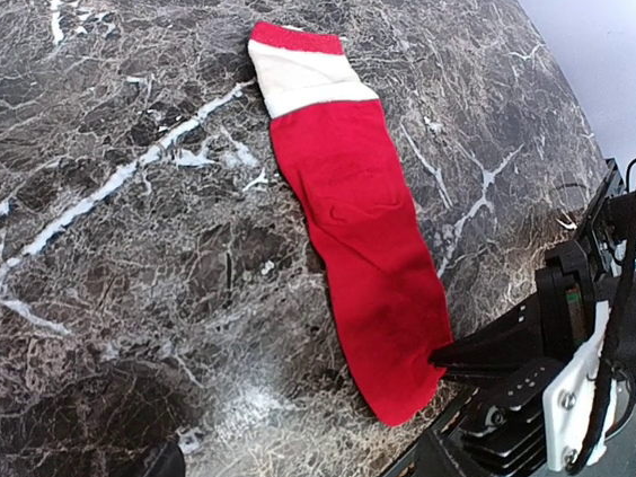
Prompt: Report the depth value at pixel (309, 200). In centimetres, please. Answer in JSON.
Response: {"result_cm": 20.6}

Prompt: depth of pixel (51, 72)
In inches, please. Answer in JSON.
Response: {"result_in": 6.1}

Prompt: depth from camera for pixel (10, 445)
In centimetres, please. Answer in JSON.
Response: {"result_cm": 11.0}

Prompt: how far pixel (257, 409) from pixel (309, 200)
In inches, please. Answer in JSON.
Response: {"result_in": 4.3}

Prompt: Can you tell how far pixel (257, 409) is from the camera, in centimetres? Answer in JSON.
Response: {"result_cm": 17.0}

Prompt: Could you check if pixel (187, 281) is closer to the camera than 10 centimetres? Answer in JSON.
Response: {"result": false}

